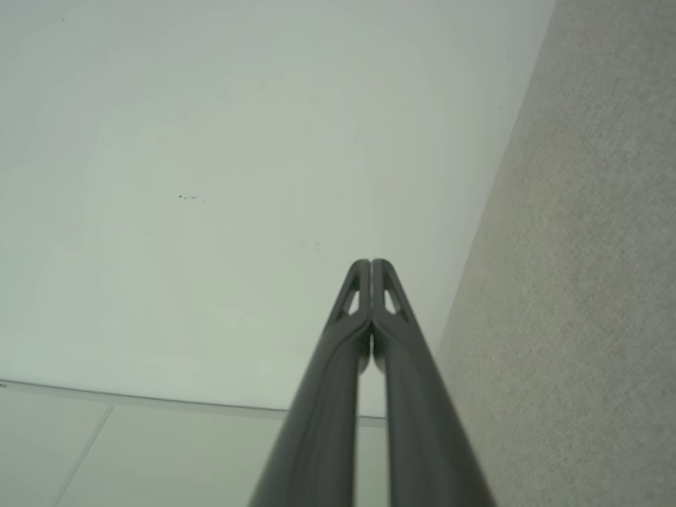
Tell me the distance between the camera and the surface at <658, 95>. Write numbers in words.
Twelve centimetres.
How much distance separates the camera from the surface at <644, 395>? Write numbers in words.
Twelve centimetres.
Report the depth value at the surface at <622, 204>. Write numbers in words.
Thirteen centimetres.
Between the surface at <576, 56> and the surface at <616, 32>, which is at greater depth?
The surface at <576, 56>.
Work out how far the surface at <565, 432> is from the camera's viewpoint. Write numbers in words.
Sixteen centimetres.
